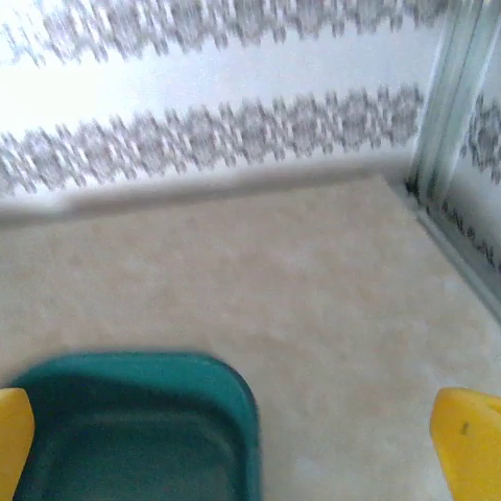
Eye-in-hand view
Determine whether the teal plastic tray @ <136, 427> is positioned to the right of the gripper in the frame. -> No
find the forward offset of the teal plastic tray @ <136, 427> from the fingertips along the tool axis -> About 139 millimetres
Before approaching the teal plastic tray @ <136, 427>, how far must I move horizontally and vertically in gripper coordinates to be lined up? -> 66 millimetres to the left, 163 millimetres down
